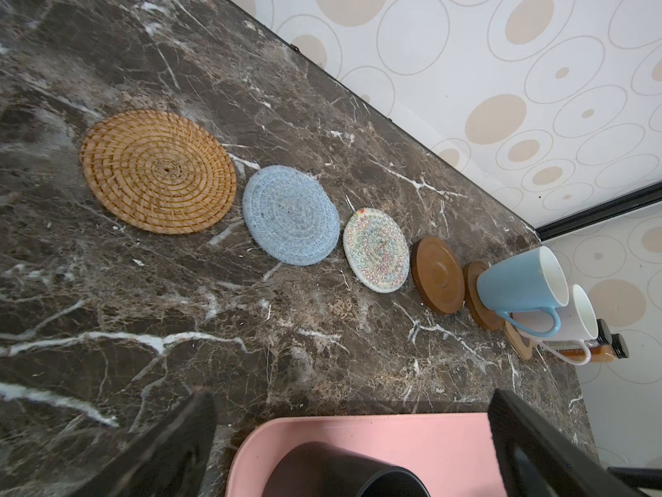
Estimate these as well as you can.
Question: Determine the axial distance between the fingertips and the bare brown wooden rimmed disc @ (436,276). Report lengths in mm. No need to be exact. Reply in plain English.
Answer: Counting only the direction the gripper points, the bare brown wooden rimmed disc @ (436,276) is ahead of the jaw tips by 283 millimetres.

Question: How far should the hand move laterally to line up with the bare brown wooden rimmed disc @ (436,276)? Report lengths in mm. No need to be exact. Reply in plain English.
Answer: The lateral shift required before the jaws line up with the bare brown wooden rimmed disc @ (436,276) is 126 millimetres to the right.

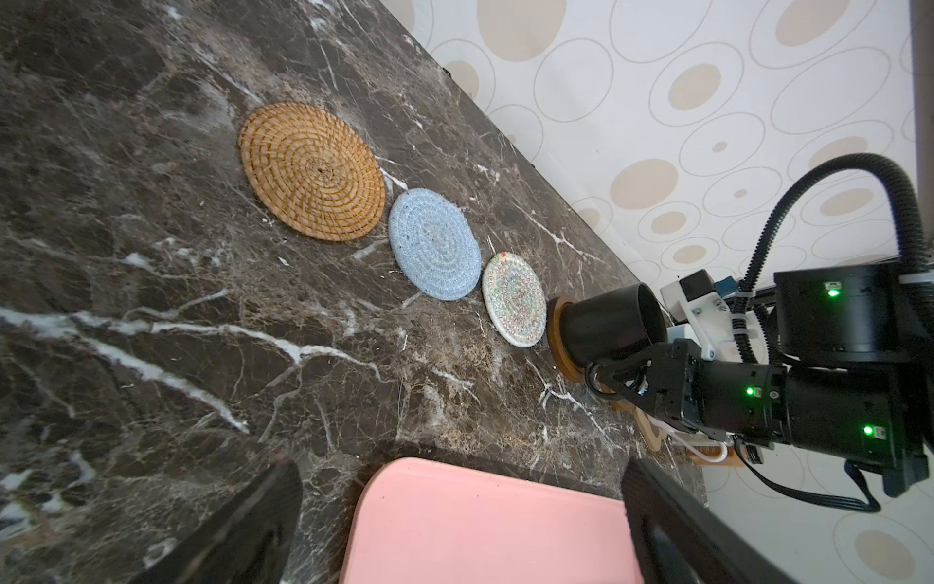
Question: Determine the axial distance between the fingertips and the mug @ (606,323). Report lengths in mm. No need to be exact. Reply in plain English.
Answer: Counting only the direction the gripper points, the mug @ (606,323) is ahead of the jaw tips by 253 millimetres.

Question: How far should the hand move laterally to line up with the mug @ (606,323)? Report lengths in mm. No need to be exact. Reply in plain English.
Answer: The lateral shift required before the jaws line up with the mug @ (606,323) is 167 millimetres to the right.

